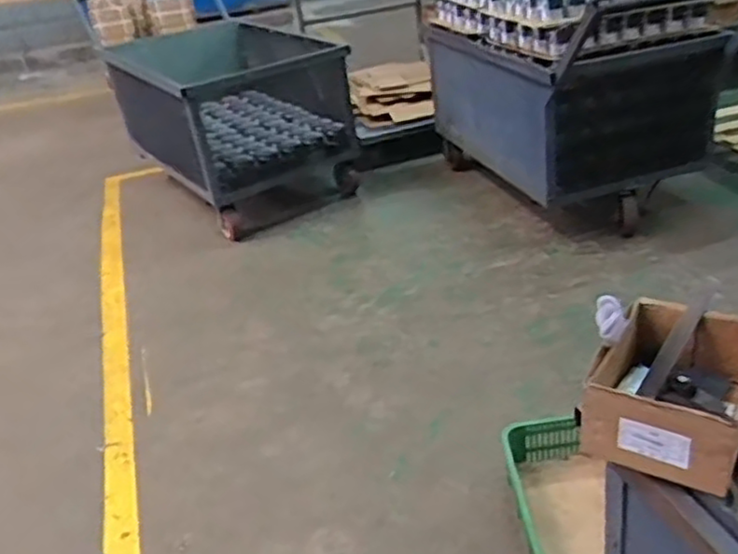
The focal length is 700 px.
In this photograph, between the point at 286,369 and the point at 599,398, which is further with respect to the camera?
the point at 286,369

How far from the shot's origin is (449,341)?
2.108 m

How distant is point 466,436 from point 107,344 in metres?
1.310

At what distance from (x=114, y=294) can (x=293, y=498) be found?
1279 mm

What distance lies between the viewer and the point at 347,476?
1878 millimetres

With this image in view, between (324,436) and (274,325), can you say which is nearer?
(324,436)

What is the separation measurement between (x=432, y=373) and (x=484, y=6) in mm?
1483

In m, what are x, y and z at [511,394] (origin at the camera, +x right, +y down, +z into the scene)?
(0.396, 0.324, 1.900)

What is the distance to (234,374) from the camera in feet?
6.885

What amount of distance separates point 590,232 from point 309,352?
1319 mm

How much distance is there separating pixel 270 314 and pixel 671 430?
70.83 inches

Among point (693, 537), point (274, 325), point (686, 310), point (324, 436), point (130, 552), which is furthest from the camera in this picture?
point (274, 325)

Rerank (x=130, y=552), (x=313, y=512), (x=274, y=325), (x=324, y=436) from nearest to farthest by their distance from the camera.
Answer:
(x=130, y=552) < (x=313, y=512) < (x=324, y=436) < (x=274, y=325)

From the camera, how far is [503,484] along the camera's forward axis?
1569 millimetres

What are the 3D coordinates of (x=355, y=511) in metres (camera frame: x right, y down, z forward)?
(-0.031, 0.549, 1.634)

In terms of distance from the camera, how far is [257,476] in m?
1.834

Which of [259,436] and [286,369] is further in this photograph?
[286,369]

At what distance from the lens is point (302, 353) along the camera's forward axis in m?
2.241

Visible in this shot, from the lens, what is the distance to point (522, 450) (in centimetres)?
161.2

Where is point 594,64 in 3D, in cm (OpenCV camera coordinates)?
(82.5, -77.5, 249.1)

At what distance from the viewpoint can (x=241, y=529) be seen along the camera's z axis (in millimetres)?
1705

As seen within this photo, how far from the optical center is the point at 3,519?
181.5cm

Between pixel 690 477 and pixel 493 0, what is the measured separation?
7.475 ft
